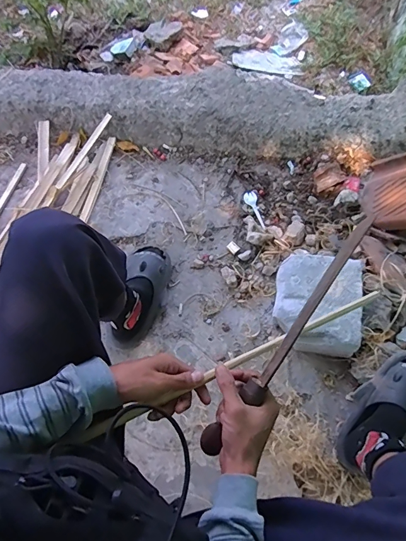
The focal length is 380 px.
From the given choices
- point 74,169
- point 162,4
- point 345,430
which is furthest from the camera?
point 162,4

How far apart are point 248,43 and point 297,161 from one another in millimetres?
1271

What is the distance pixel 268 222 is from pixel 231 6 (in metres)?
1.884

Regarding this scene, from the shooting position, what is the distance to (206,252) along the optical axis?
3.617 feet

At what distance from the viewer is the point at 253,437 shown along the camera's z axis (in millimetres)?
489

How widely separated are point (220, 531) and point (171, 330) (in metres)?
0.586

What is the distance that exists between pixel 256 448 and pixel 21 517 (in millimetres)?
274

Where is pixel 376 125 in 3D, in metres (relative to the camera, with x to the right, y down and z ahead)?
(0.523, -0.436, 1.159)

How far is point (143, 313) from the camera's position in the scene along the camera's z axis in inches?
38.00

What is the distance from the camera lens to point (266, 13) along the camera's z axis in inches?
90.99

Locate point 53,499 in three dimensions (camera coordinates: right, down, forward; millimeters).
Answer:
(-139, 213, 358)

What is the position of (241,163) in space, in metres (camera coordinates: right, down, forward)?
(0.122, -0.335, 1.207)

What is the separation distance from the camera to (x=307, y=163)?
46.65 inches

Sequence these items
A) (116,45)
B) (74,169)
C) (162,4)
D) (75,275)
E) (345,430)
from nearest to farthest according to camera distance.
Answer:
(75,275), (345,430), (74,169), (116,45), (162,4)

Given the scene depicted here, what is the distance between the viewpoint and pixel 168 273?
106.5cm

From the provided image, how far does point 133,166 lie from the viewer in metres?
1.216

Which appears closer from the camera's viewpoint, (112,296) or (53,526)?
(53,526)

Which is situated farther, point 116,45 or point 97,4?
point 97,4

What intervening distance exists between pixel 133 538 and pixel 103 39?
2.394 m

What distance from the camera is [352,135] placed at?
1169 mm

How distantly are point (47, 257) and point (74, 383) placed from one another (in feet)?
0.510

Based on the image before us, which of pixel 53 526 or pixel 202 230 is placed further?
pixel 202 230

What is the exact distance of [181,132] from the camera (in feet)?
3.999
